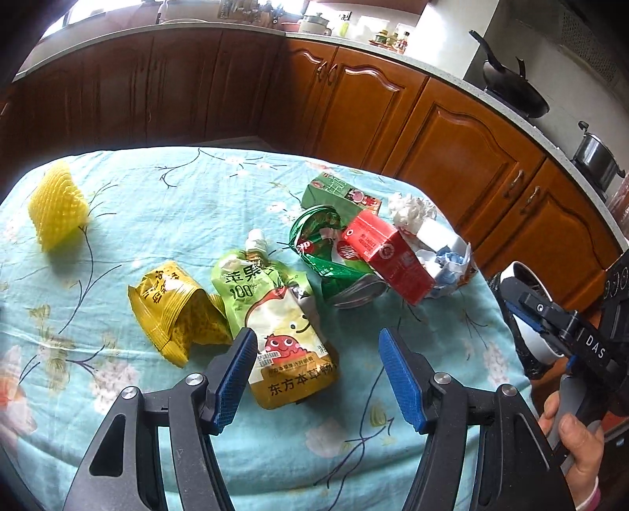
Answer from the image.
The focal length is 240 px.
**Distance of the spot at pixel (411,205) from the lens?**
Close to 30 cm.

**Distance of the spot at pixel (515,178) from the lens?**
Close to 52 cm.

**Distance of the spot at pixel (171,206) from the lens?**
Close to 25 cm.

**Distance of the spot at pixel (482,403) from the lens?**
Close to 6 cm.

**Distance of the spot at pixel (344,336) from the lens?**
Close to 21 cm.

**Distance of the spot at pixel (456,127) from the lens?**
Close to 60 cm.

